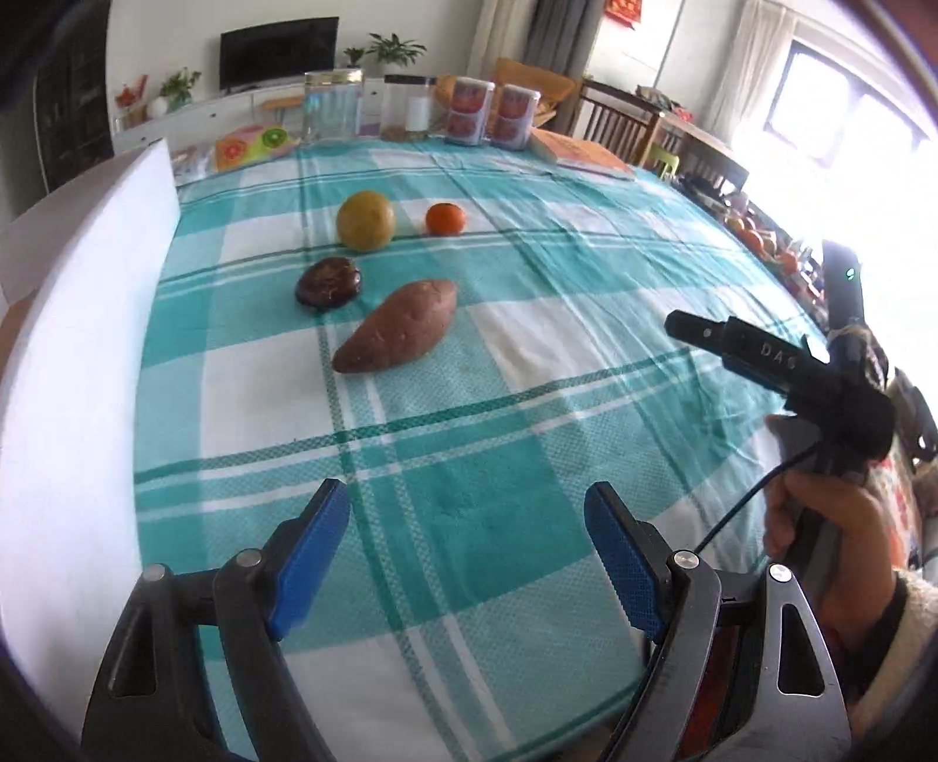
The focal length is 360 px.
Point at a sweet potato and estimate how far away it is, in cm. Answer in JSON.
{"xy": [399, 333], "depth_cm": 18.2}
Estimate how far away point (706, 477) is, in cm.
19.5
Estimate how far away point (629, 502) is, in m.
0.176
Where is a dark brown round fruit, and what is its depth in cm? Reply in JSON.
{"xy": [327, 282], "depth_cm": 20.8}
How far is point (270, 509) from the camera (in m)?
0.144
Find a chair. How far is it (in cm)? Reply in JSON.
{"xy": [622, 121], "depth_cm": 163.3}
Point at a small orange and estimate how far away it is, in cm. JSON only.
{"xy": [446, 218], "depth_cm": 28.9}
